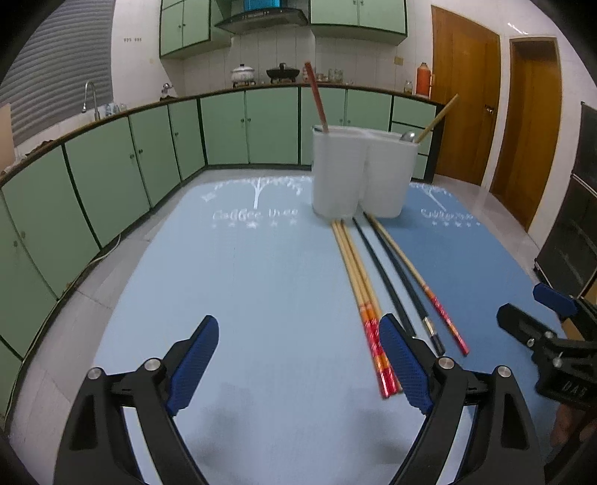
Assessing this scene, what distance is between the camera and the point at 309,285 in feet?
0.74

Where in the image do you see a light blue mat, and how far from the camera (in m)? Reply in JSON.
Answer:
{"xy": [224, 280], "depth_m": 0.231}

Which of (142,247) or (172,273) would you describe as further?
(142,247)

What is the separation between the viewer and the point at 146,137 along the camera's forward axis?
114.8 cm

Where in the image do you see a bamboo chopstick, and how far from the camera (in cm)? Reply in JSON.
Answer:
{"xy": [437, 119], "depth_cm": 21.6}

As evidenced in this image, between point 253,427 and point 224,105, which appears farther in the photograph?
point 224,105

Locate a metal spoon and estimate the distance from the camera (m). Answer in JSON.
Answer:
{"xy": [408, 136], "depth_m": 0.284}

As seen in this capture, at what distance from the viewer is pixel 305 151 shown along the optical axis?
5.914 feet

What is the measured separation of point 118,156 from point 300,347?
1.49 m

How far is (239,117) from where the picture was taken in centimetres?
168.0

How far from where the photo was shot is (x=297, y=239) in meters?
0.28

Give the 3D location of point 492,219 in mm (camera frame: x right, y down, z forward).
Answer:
(1639, -285, 1398)

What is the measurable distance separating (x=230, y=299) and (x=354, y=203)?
0.22 m

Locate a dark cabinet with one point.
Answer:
(570, 231)

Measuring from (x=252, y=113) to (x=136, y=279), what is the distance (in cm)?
187.6

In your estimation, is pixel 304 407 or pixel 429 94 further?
pixel 429 94

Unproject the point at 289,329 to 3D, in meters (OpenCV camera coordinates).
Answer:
(-0.008, 0.065, 0.187)

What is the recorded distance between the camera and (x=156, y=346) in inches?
6.48

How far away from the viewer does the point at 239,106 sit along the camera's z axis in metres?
1.61

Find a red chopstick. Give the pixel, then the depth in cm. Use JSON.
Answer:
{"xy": [317, 96], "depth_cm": 20.3}

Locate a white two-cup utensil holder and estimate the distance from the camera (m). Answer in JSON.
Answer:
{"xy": [335, 174], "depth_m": 0.282}

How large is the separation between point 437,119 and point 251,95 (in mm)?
1835

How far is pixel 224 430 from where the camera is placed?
11.7 centimetres
